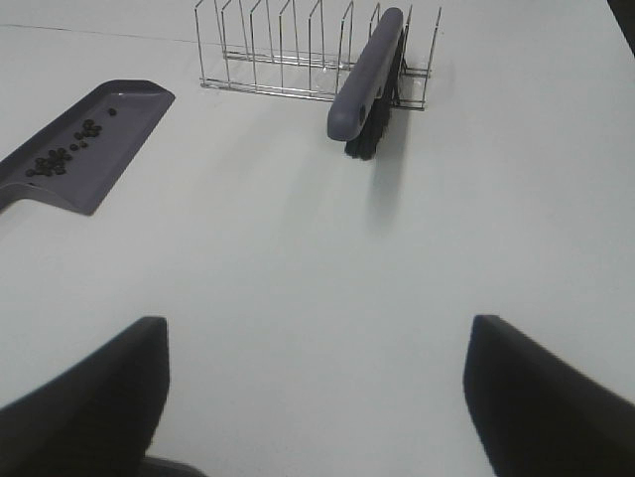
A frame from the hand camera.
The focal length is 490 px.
Prompt: What's the spatial distance between the spot at pixel (404, 179) and the spot at pixel (95, 128) (cm)?
Response: The distance is about 36.5 centimetres.

Prompt: What's the spatial distance between the spot at pixel (11, 213) and the spot at pixel (509, 229) (cm)?
Response: The distance is about 49.0 centimetres.

Prompt: What's the spatial distance between the spot at pixel (481, 283) and the spot at pixel (396, 32) (cm)?
Response: The distance is about 27.8 centimetres.

Prompt: Between the spot at pixel (95, 128) and the spot at pixel (481, 283), which is at greater depth?
Response: I think the spot at pixel (95, 128).

Prompt: Please determine whether the spot at pixel (375, 291) is closer to the camera than the spot at pixel (404, 179). True or false?
Response: true

Prompt: depth of the spot at pixel (11, 213)
In cm, please.
Response: Roughly 49.5 centimetres from the viewpoint.

Prompt: What's the z-distance of the spot at pixel (396, 32) from the camera (cm)?
Response: Its depth is about 53.1 centimetres.

